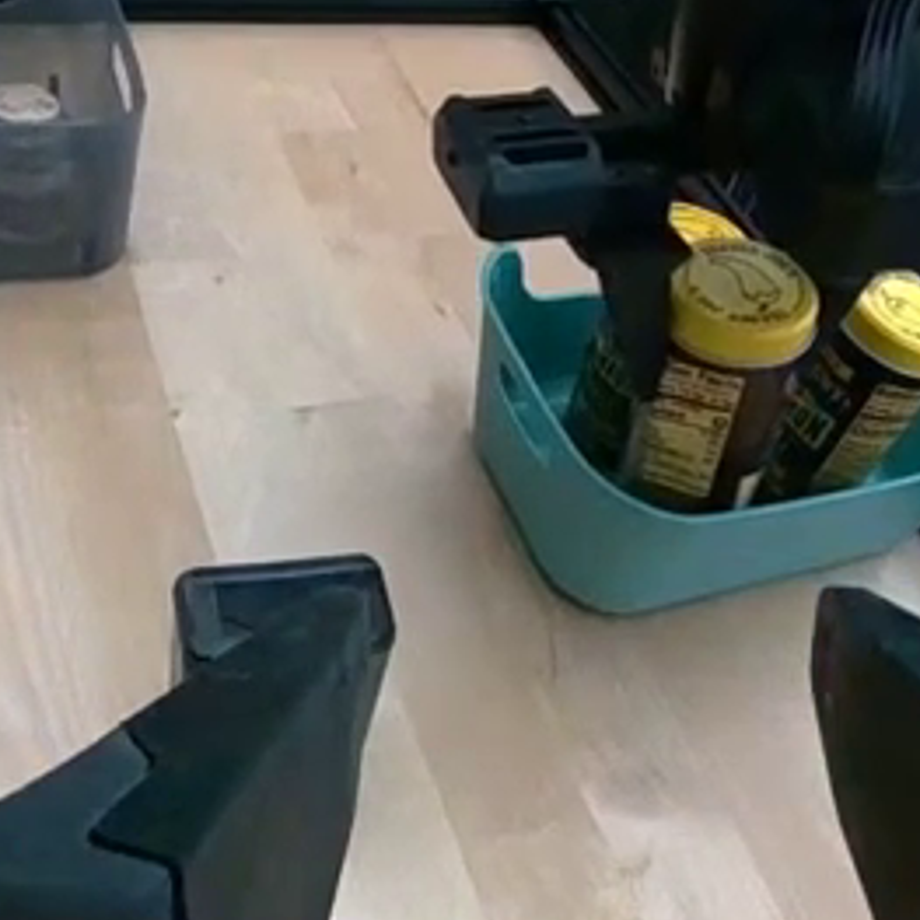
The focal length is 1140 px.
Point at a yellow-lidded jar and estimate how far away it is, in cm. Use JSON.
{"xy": [743, 292], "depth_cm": 36.1}
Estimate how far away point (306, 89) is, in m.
0.636
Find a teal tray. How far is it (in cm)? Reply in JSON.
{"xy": [627, 554], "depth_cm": 39.1}
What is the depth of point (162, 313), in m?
0.488
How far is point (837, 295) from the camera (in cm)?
36.0
